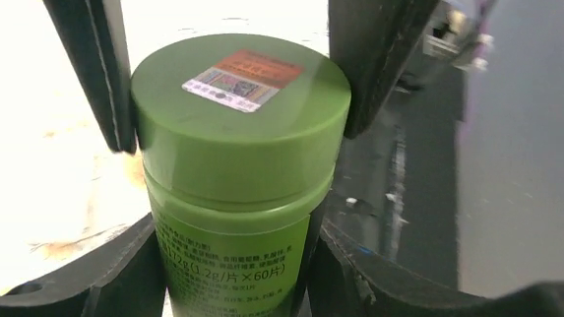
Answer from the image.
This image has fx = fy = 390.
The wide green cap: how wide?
4.1 centimetres.
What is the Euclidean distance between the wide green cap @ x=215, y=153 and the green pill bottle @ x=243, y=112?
1.0 centimetres.
